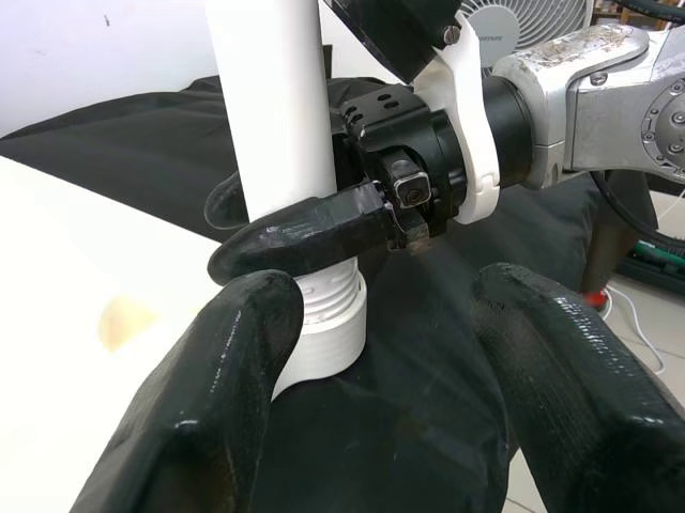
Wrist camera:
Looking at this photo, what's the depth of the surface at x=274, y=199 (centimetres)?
16.3 cm
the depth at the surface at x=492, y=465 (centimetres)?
19.9 cm
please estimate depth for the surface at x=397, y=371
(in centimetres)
23.9 cm
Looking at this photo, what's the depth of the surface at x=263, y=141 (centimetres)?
15.3 cm
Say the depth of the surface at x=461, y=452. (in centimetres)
20.4 cm
